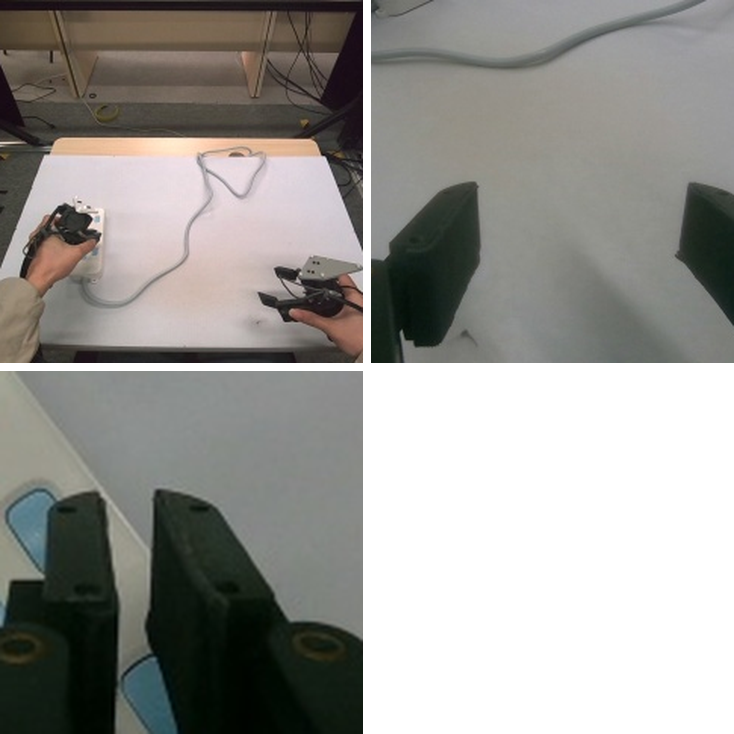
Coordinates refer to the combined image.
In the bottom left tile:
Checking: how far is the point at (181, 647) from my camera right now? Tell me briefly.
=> Roughly 0.086 metres.
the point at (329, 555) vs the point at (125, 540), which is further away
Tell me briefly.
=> That would be the point at (329, 555).
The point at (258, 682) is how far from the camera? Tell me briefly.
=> About 0.078 metres from the camera.
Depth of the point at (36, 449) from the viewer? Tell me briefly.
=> Roughly 0.137 metres.
